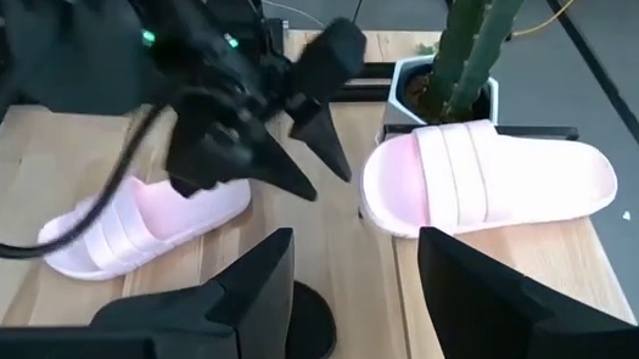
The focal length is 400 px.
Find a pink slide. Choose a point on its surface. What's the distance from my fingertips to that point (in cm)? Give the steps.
Where the fingertips would meet: pixel (362, 243), depth ≈ 10.9 cm
Pink slide: pixel (460, 179), depth ≈ 32.5 cm
Ahead = object depth − fingertip depth = 32.5 − 10.9 = 21.6 cm
Right of the fingertips ≈ 10.2 cm
Down from the fingertips ≈ -1.6 cm
Straight-line distance = √(ahead² + right² + down²) = √(21.6² + 10.2² + (-1.6)²) = 23.9 cm
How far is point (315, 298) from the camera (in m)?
0.438
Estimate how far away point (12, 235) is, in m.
0.488
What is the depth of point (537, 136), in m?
0.394
